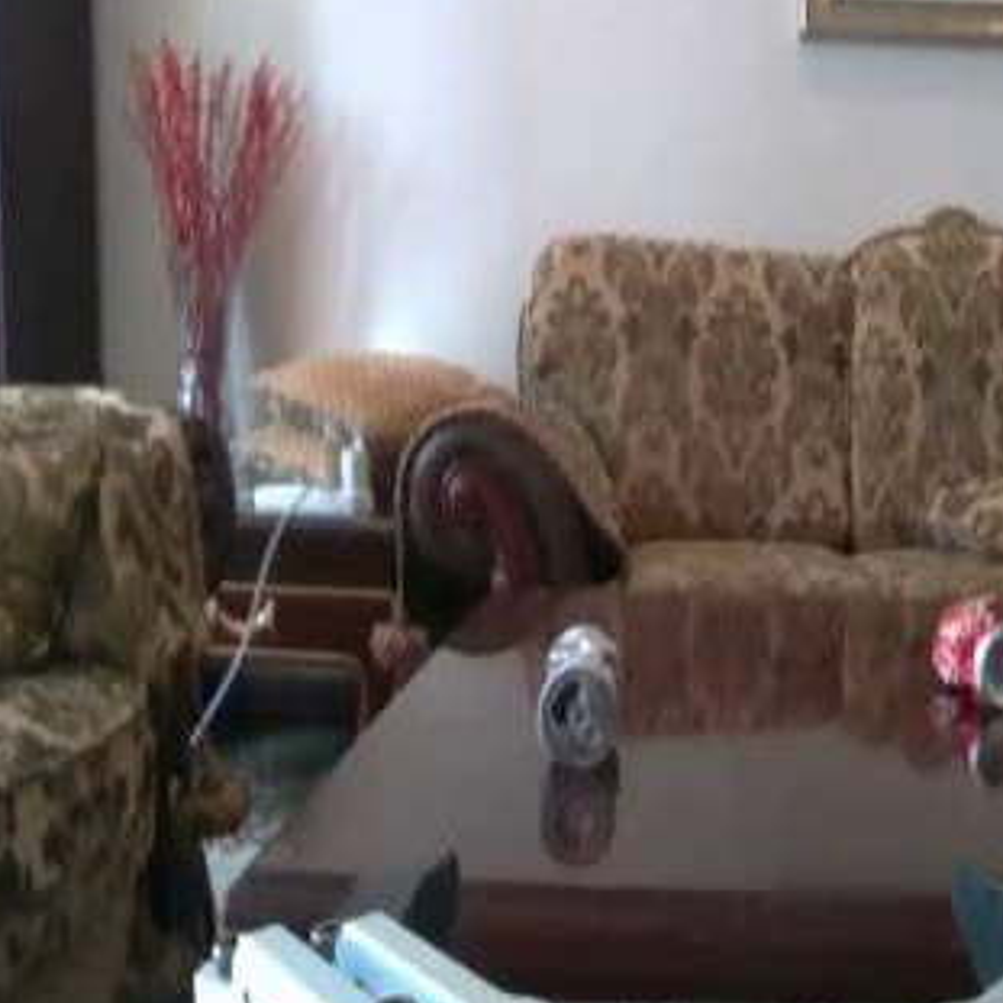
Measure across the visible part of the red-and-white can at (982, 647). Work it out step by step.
Physical size ~ 9.7 cm
Edge pixels: (982, 598), (982, 704)
Size in pixels = 704 - 598 = 106 px
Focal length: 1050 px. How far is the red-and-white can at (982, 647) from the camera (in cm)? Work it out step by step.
Depth = focal length * physical size / size in pixels = 1050 * 9.7 / 106 = 96.1 cm
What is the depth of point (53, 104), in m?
2.458
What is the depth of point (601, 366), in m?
2.362
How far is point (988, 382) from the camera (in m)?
2.351
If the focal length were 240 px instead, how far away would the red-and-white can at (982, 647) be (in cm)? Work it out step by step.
Depth = focal length * physical size / size in pixels = 240 * 9.7 / 106 = 22.0 cm
